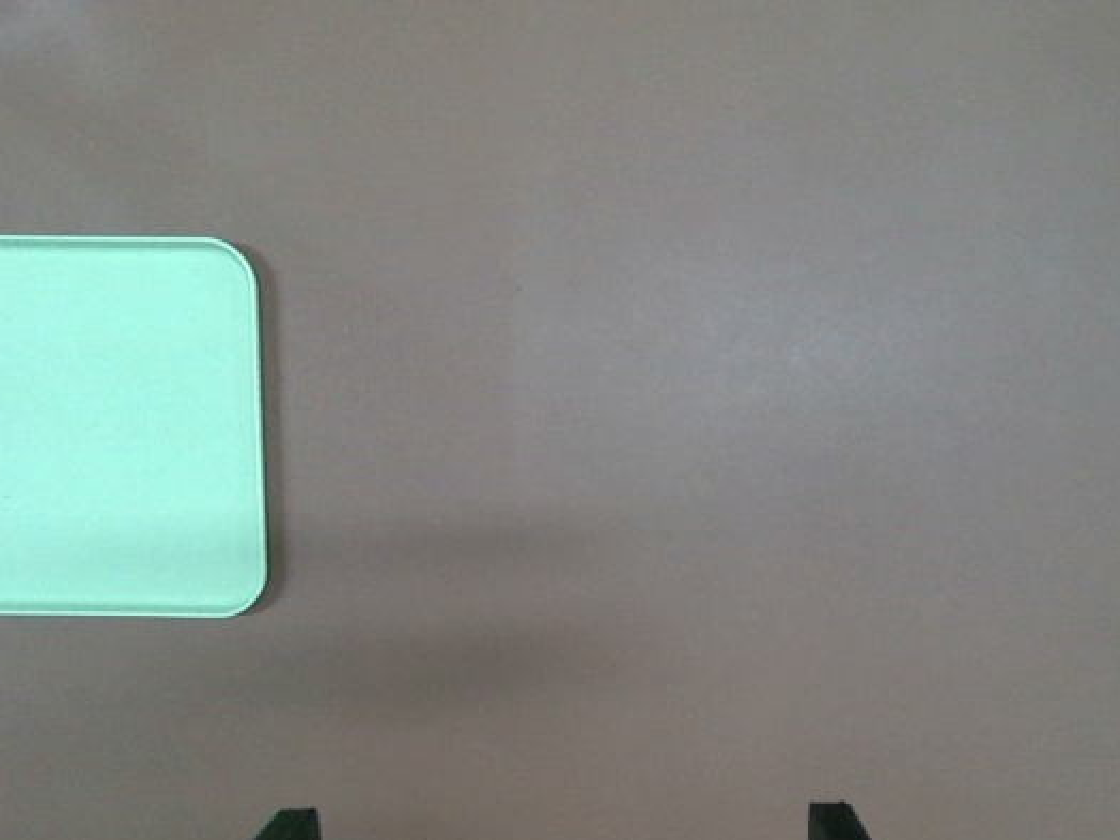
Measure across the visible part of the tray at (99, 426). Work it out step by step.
Physical size ≈ 26.8 cm
Opposite edges: (99, 238), (99, 614)
Apparent size = 614 - 238 = 376 px
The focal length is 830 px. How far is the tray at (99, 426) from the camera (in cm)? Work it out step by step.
Distance = focal length × physical size / apparent size = 830 × 26.8 / 376 = 59.2 cm
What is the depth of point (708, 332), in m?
0.57
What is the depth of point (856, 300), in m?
0.57
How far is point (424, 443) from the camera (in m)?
0.59
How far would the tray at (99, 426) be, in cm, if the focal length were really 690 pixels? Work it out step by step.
Distance = focal length × physical size / apparent size = 690 × 26.8 / 376 = 49.2 cm
